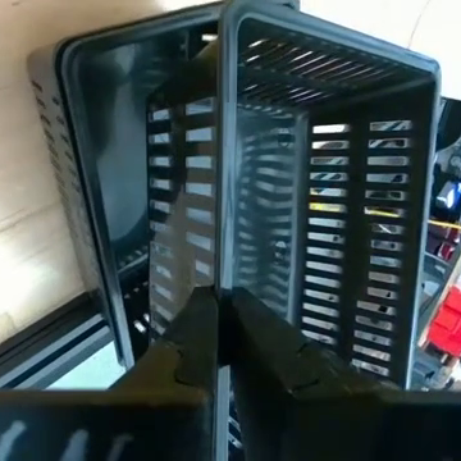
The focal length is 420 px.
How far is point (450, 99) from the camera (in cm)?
42.1
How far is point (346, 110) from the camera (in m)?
0.174
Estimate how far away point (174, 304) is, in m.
0.140
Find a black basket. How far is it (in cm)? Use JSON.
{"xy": [291, 119], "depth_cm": 18.7}
